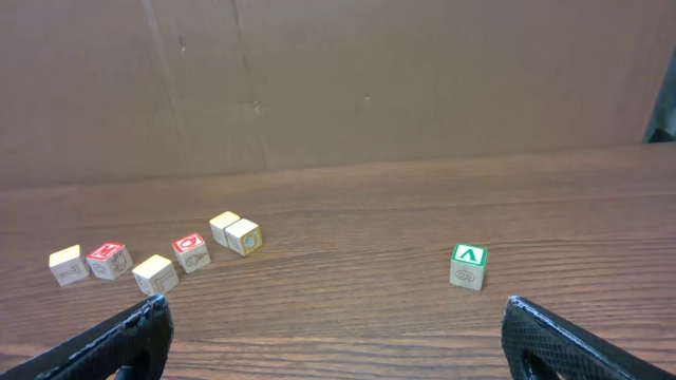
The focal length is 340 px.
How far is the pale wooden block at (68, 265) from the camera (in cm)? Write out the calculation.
True span ≈ 3.9 cm
Edges: (62, 250), (74, 281)
Apparent span = √((74 - 62)² + (281 - 250)²) = 33 px
Distance from the camera = focal length × true span / apparent span = 340 × 3.9 / 33 = 40.2 cm
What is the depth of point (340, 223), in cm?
46.0
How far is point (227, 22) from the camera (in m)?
0.538
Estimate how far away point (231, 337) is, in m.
0.310
